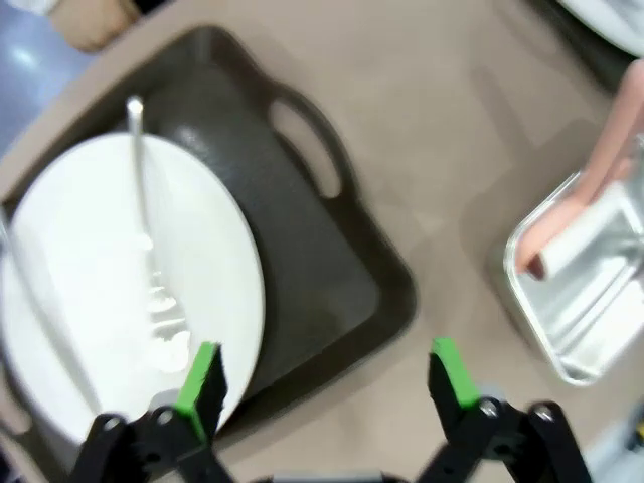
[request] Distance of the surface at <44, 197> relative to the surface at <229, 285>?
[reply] 18.9 centimetres
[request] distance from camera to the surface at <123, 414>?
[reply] 24.7 centimetres
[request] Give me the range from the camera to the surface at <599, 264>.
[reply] 25.2 centimetres
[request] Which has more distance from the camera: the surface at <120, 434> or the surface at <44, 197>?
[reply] the surface at <44, 197>
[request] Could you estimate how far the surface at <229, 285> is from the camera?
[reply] 24.2 centimetres
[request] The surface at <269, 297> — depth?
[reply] 26.0 centimetres
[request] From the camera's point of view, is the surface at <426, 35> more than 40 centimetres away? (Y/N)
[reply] N
